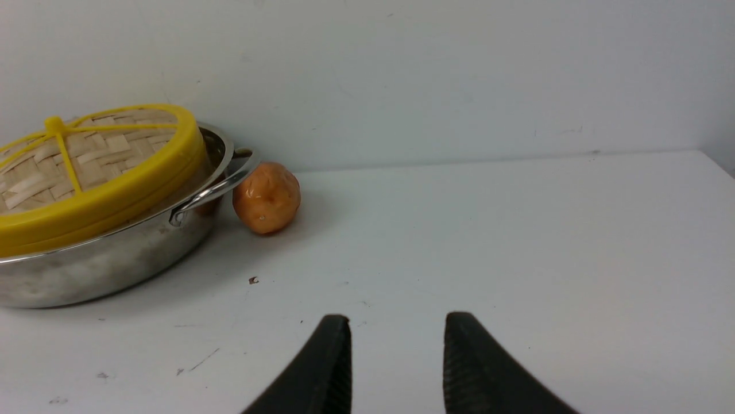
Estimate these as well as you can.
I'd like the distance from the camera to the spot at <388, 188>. 55.4 cm
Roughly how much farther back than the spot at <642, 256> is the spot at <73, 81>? 17.3 cm
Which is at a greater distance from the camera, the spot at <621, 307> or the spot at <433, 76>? The spot at <433, 76>
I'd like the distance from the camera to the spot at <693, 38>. 50.1 cm
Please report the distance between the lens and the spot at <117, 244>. 39.3 cm
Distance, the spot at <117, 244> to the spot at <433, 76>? 34.0 cm
